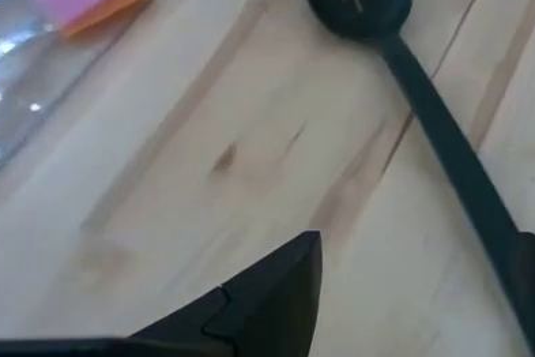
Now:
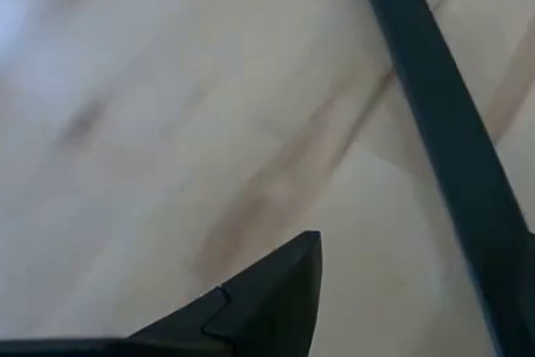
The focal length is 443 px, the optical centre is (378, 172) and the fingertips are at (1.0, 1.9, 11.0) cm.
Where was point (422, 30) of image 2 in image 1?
[426, 90]
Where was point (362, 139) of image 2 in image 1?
[396, 157]
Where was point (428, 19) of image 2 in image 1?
[428, 84]
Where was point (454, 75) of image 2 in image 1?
[447, 116]
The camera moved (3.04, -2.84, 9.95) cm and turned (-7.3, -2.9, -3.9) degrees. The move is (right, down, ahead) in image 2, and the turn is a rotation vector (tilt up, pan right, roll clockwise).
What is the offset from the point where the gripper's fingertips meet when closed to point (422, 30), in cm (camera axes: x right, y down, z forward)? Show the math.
Same point in image 1: (426, 90)
Lens distortion: small
Corrected for the turn = (426, 90) rotated by (7.3, 2.9, 3.9) degrees = (458, 34)
Disparity in x = 458 - 422 = 36 px
Pixels from centre = 458 - 378 = 80 px
Depth = (focal length · move right - pixels from centre · move ahead) / disparity = (443 · 3.04 - 80 · 9.95) / 36 = (1346.72 - 796) / 36 = 550.72 / 36 = 15.3 cm
Right of the camera = (x - centre x) · depth / focal length = (422 - 378) · 15.3 / 443 = 1.5 cm
Down from the camera = (y - centre y) · depth / focal length = (30 - 172) · 15.3 / 443 = -4.9 cm
Offset = (right, down, depth) - fingertips = (1.5, -4.9, 15.3) - (1.0, 1.9, 11.0) = (0.5, -6.8, 4.3) cm
Between the fingers? no
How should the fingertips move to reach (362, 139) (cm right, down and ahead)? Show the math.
Same point in image 1: (396, 157)
Lens distortion: small
Corrected for the turn = (396, 157) rotated by (7.3, 2.9, 3.9) degrees = (422, 102)
Disparity in x = 422 - 362 = 60 px
Pixels from centre = 422 - 378 = 44 px
Depth = (focal length · move right - pixels from centre · move ahead) / disparity = (443 · 3.04 - 44 · 9.95) / 60 = (1346.72 - 437.8) / 60 = 908.92 / 60 = 15.1 cm
Right of the camera = (x - centre x) · depth / focal length = (362 - 378) · 15.1 / 443 = -0.5 cm
Down from the camera = (y - centre y) · depth / focal length = (139 - 172) · 15.1 / 443 = -1.1 cm
Offset = (right, down, depth) - fingertips = (-0.5, -1.1, 15.1) - (1.0, 1.9, 11.0) = (-1.5, -3.0, 4.1) cm
Between the fingers? no
